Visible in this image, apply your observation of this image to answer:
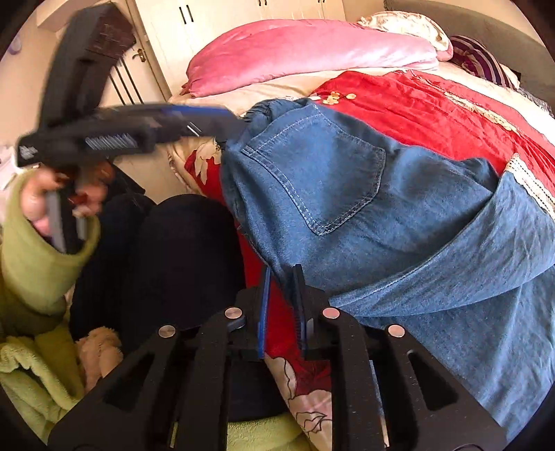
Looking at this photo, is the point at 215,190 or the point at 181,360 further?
the point at 215,190

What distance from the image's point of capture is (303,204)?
0.496ft

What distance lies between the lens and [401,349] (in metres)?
0.053

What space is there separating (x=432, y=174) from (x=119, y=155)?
0.207 metres

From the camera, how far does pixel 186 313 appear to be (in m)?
0.142

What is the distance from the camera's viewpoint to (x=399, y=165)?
0.476 feet

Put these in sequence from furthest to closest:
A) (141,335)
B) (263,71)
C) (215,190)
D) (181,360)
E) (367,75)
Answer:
(263,71) → (367,75) → (215,190) → (141,335) → (181,360)

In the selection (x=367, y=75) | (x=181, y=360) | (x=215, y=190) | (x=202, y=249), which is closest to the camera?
(x=181, y=360)

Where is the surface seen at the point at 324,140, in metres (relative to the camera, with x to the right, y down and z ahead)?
(0.043, -0.074, 0.182)

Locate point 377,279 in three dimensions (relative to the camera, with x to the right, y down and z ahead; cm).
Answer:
(5.9, 3.4, 11.3)

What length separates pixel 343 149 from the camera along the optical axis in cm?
18.0

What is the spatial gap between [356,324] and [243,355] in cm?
4.1

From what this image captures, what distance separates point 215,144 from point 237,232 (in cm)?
16.7

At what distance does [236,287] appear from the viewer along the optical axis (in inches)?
6.71

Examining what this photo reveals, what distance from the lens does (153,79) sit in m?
1.734

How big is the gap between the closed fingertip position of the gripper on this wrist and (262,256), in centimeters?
2.0

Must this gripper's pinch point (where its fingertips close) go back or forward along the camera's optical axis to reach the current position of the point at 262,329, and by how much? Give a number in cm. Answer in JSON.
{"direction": "back", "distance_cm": 5.8}

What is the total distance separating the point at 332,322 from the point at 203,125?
128 millimetres

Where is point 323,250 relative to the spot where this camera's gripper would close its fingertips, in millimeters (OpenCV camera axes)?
(28, -18, 5)

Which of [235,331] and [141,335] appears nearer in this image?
[235,331]

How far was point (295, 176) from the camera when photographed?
0.528 feet

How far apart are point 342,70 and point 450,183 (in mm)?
653

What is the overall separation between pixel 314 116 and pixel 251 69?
1.675 ft

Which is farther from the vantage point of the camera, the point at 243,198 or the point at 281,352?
the point at 243,198

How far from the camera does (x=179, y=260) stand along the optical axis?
174 mm

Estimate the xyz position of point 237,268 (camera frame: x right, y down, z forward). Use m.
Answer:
(-0.035, 0.041, 0.182)

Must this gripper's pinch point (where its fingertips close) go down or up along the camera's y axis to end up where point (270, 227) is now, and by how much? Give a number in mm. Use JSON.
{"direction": "up", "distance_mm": 33}
